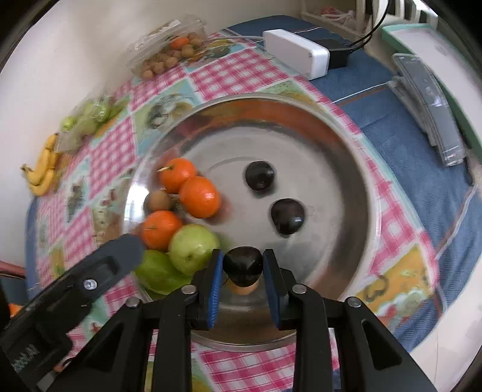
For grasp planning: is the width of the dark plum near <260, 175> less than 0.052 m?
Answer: yes
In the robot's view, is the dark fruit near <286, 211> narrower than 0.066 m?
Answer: yes
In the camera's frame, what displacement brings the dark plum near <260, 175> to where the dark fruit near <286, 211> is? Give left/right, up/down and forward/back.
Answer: 0.02 m to the right; 0.03 m down; 0.01 m back
